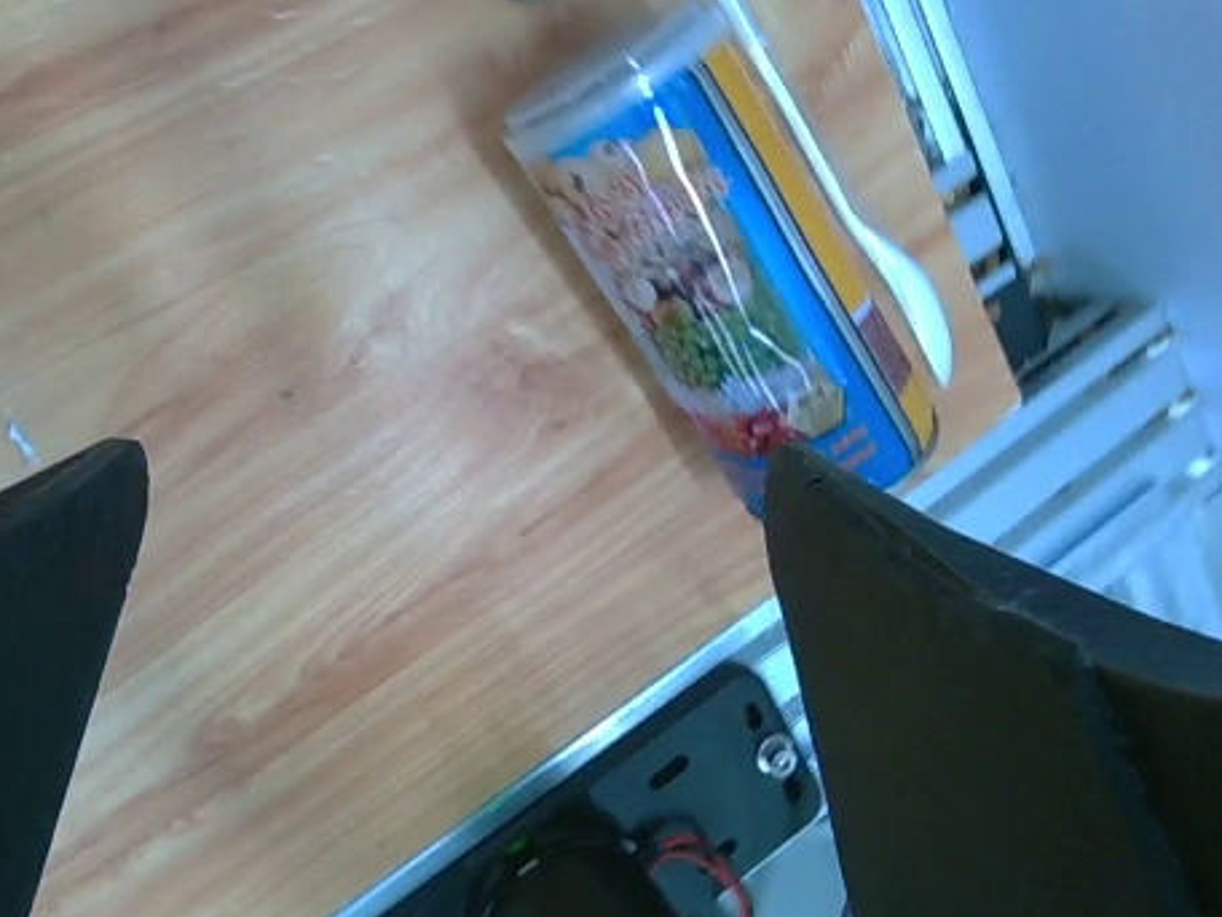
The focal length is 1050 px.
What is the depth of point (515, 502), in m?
0.329
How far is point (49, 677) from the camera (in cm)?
11.9
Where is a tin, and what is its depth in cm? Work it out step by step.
Position in the image: (660, 156)
Edges: (636, 337), (831, 214)
Size in the image = √((831 − 636)² + (337 − 214)²) = 231 px
Physical size ≈ 6.2 cm
Depth = focal length × physical size / size in the image = 1050 × 6.2 / 231 = 28.2 cm
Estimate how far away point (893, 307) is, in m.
0.296
